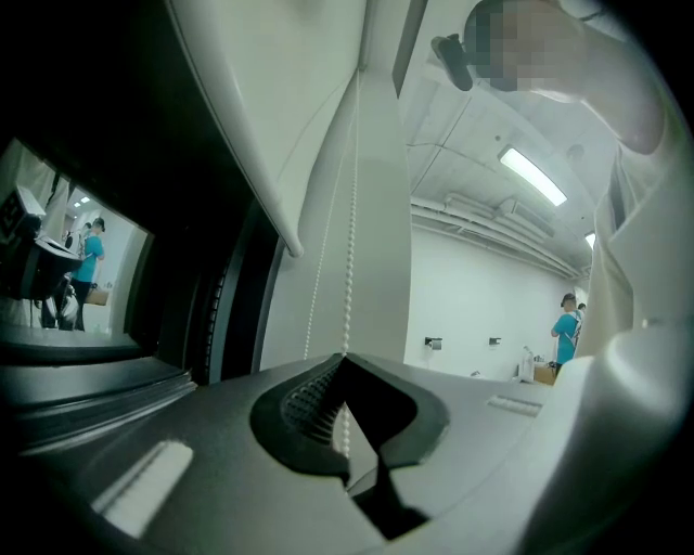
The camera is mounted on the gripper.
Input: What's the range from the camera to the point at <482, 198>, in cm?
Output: Around 175.1cm
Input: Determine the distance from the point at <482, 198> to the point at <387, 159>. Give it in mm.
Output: Around 2400mm
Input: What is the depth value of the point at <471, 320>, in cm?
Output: Around 202.1cm
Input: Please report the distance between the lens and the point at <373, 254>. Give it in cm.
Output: Around 28.1cm
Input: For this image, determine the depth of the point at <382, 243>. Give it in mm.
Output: Around 287mm
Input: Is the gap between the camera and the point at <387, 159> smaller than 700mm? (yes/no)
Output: Yes
